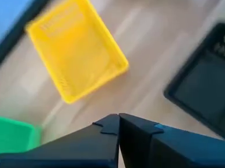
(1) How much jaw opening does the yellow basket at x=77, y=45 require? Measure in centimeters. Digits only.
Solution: 11.6
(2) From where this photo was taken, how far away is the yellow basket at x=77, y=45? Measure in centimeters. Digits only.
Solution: 35.3
